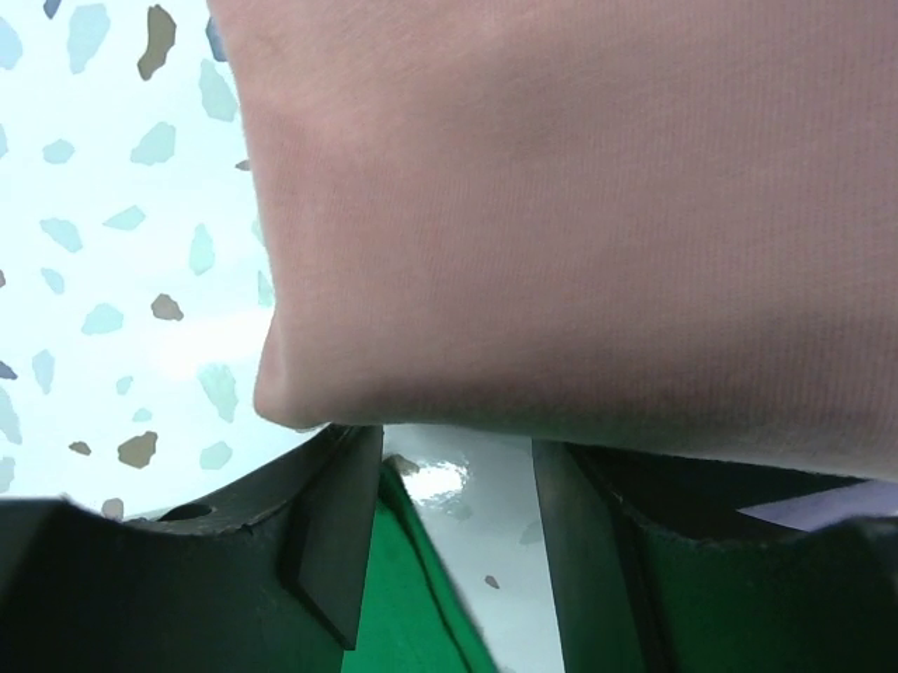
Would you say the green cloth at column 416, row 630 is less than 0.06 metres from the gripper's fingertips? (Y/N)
N
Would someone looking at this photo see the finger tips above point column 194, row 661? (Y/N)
Y
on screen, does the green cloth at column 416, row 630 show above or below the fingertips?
below
